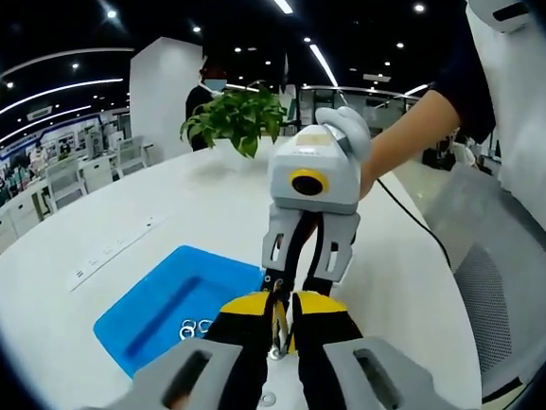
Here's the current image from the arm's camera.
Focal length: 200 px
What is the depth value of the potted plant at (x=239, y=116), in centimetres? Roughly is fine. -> roughly 62cm
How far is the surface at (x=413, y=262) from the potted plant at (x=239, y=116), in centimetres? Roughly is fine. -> roughly 63cm
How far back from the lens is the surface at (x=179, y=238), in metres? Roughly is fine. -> roughly 0.35m
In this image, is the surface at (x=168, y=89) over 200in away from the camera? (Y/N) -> N
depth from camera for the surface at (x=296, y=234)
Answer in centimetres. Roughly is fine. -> roughly 18cm
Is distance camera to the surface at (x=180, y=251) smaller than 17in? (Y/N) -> Y
